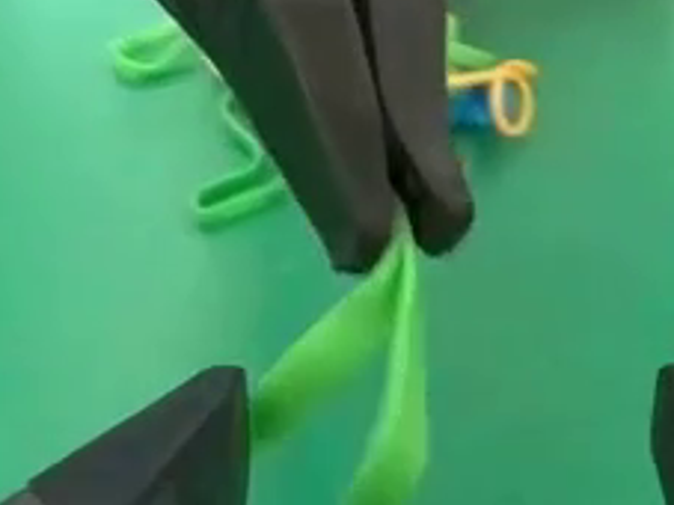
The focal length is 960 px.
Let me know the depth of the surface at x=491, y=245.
31.2 cm
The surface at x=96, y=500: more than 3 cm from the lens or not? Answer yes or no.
Yes
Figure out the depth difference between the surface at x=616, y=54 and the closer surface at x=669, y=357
11.7 cm
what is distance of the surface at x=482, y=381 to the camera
27.1 cm
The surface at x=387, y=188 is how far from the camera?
11.6 cm
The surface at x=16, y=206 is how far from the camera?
32.5 cm
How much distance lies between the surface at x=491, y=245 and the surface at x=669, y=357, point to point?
6.7 cm
